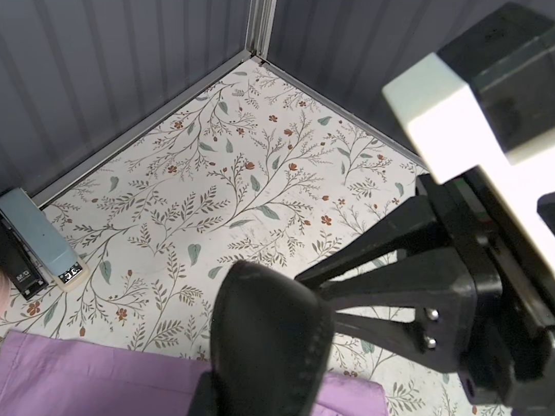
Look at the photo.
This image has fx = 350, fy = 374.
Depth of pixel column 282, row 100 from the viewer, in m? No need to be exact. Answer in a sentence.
The estimated depth of pixel column 282, row 100 from the camera is 0.68 m.

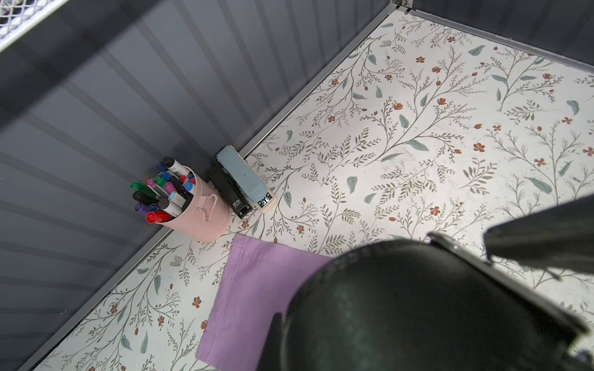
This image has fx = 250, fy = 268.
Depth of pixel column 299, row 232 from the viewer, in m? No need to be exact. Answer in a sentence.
The estimated depth of pixel column 299, row 232 from the camera is 0.43 m.

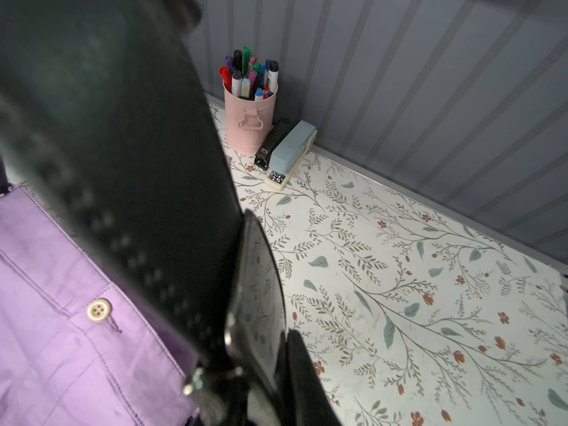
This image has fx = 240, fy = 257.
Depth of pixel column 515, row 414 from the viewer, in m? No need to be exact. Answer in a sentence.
The estimated depth of pixel column 515, row 414 from the camera is 0.33 m.

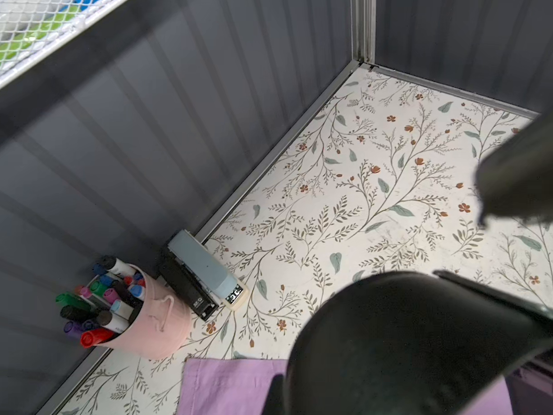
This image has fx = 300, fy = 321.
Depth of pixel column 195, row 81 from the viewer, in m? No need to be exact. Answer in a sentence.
The estimated depth of pixel column 195, row 81 from the camera is 0.44 m.

